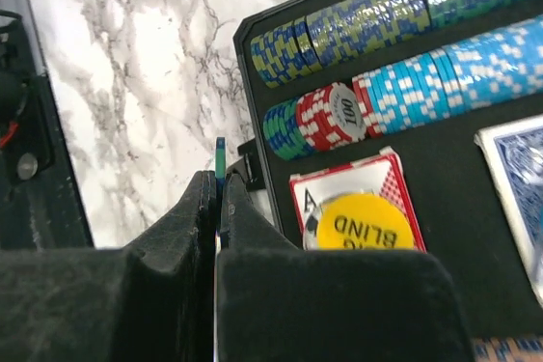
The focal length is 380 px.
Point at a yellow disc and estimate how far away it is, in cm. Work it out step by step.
Position in the image: (359, 221)
Endpoints: (319, 221), (407, 221)
Apparent size = 407 - 319 = 88 px
Real size ≈ 4.5 cm
Distance from the camera = focal length * real size / apparent size = 380 * 4.5 / 88 = 19.4 cm
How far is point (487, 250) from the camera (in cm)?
19.5
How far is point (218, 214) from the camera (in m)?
0.10
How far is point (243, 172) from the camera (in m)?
0.27
